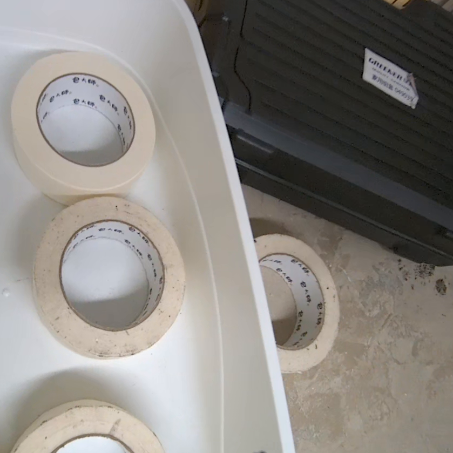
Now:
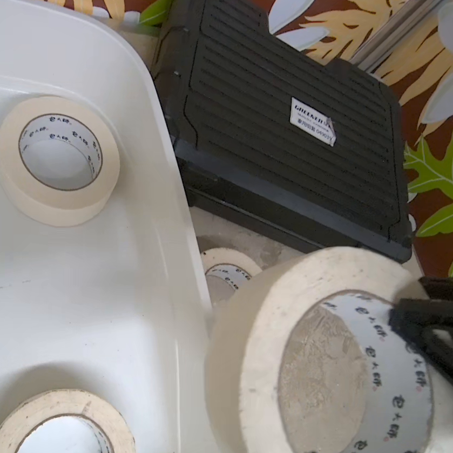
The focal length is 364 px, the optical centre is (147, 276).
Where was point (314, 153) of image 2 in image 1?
[391, 117]
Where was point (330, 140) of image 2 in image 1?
[411, 101]
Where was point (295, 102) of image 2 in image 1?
[369, 55]
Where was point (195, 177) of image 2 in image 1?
[245, 148]
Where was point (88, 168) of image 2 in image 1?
[118, 139]
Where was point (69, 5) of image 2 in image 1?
out of view
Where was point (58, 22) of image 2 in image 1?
out of view
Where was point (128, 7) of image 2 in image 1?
out of view
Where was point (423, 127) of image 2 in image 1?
out of view
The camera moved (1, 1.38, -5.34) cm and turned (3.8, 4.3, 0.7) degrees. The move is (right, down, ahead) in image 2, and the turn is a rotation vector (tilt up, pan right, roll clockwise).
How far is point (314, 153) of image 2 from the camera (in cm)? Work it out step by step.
Same point in image 1: (391, 117)
Lens distortion: small, but non-square pixels can throw off triangulation
Estimated depth ≈ 43.2 cm
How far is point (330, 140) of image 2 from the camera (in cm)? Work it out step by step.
Same point in image 1: (411, 101)
Lens distortion: small, but non-square pixels can throw off triangulation
Estimated depth ≈ 45.0 cm
